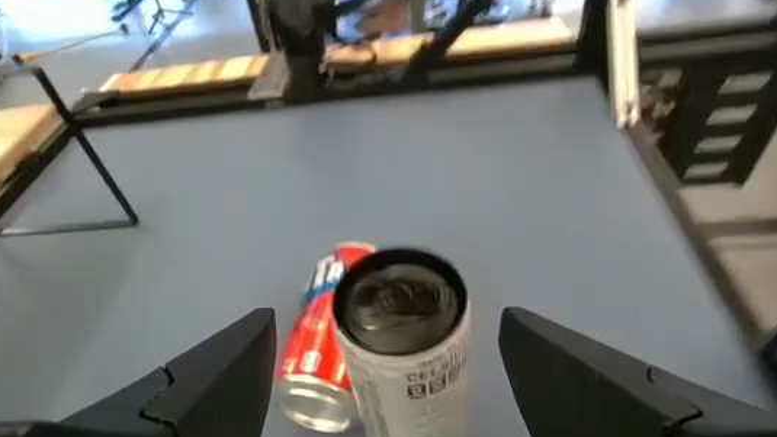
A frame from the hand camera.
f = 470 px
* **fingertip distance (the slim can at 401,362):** 2.6 in
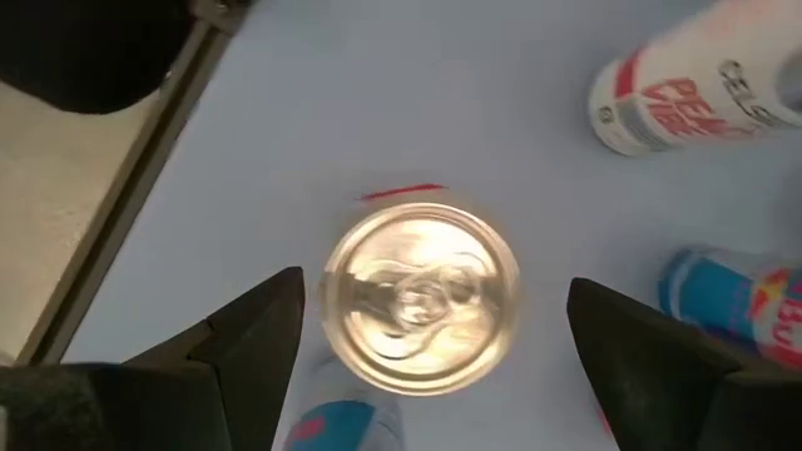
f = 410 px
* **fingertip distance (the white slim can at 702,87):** 5.4 in
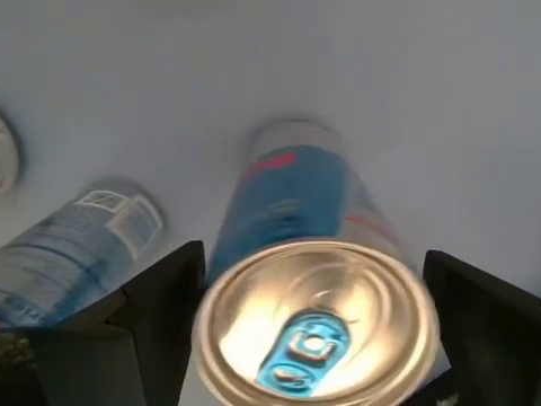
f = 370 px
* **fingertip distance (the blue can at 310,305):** 1.0 in
